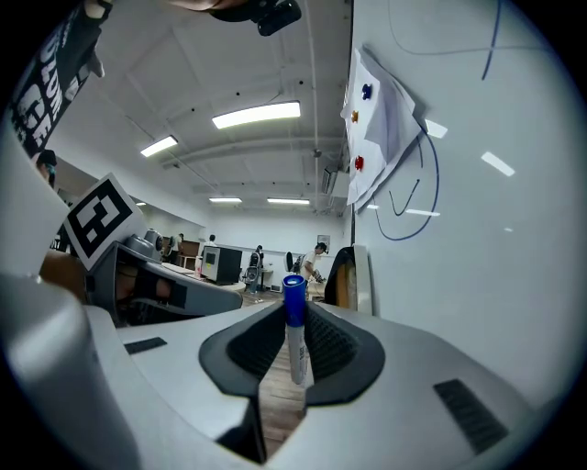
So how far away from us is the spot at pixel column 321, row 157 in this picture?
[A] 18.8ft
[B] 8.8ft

[B] 8.8ft

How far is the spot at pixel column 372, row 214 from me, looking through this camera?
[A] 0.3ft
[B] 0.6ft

[B] 0.6ft

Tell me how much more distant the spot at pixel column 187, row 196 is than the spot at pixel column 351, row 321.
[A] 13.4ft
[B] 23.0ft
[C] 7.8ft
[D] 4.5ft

[A] 13.4ft

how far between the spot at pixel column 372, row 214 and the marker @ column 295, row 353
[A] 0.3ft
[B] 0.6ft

[B] 0.6ft

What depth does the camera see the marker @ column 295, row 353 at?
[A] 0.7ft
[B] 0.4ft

[B] 0.4ft

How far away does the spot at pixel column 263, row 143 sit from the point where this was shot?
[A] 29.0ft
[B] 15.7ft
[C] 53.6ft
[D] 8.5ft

[D] 8.5ft

